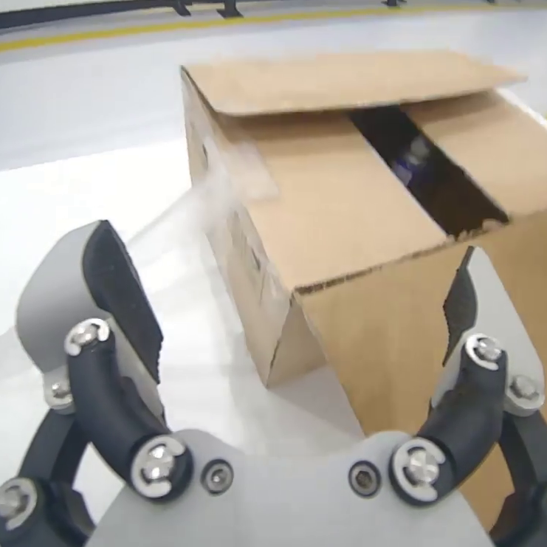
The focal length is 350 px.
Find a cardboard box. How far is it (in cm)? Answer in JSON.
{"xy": [337, 269], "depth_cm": 18.8}
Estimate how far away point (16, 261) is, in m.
0.34
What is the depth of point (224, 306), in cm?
34.2
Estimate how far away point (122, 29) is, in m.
1.97
